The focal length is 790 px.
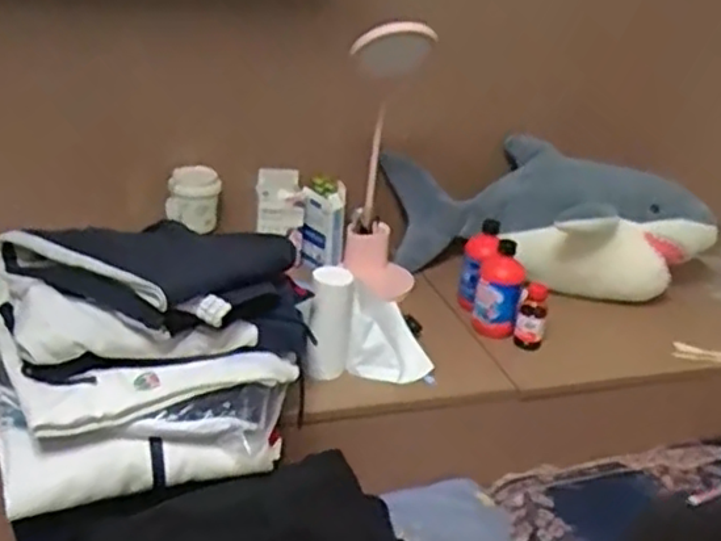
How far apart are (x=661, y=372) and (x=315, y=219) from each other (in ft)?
2.058

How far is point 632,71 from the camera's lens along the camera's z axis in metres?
1.651

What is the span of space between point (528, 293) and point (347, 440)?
37.3cm

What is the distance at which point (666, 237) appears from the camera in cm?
138.5

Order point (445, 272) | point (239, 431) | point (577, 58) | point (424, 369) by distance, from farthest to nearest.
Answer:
point (577, 58) → point (445, 272) → point (424, 369) → point (239, 431)

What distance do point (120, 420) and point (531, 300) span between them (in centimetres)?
66.1

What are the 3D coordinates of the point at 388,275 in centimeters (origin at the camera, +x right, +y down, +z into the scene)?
(4.9, 0.8, 141.9)

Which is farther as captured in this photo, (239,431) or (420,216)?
(420,216)

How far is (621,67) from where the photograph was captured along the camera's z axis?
5.393ft

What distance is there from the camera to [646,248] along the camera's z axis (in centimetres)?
138.2

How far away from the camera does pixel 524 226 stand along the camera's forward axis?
1.368 metres

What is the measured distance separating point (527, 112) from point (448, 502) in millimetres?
830

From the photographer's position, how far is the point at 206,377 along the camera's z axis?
36.63 inches

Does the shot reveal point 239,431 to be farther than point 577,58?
No

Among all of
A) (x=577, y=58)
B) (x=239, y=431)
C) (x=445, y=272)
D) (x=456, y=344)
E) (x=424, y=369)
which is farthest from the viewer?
(x=577, y=58)

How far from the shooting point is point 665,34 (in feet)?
5.370

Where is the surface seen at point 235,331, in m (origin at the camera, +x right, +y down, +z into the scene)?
(-0.151, 0.074, 0.952)

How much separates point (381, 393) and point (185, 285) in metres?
0.371

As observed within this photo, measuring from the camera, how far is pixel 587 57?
5.310 ft

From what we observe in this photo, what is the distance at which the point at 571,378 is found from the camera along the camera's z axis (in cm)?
125.7

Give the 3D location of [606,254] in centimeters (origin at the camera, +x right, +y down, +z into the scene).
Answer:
(42.0, -2.8, 137.3)

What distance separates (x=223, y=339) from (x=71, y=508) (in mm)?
259
